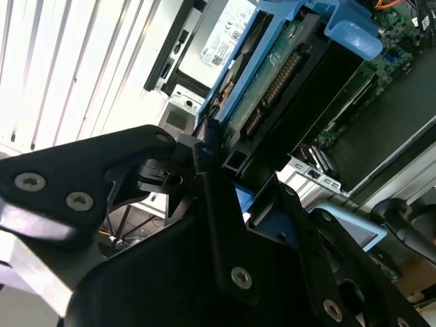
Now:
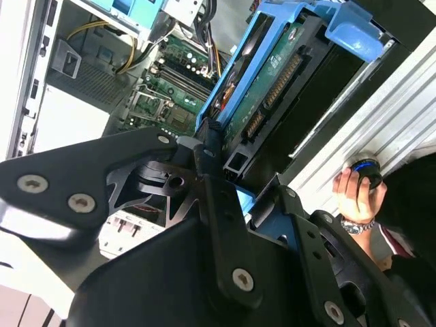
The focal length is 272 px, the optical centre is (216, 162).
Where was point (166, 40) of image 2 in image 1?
out of view
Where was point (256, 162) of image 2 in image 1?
moved
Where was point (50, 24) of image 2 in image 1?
out of view
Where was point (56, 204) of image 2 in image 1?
on the gripper
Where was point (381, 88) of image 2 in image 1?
out of view
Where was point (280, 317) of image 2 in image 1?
on the gripper
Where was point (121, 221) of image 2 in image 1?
hidden
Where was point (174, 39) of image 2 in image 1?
out of view
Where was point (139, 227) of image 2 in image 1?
hidden
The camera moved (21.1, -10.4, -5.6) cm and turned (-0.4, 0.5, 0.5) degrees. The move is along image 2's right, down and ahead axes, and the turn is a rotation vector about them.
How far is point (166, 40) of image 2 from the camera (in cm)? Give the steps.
Match in image 1: out of view, so can't triangulate
Depth: about 42.2 cm
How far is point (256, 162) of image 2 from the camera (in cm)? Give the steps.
Match in image 1: it moved, so can't triangulate
Depth: about 12.4 cm
